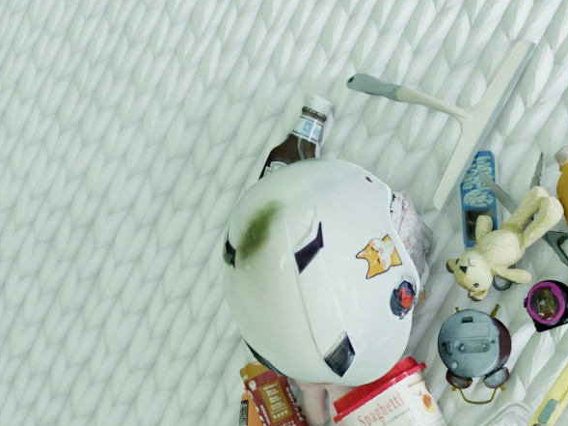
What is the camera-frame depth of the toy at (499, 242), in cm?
104.3
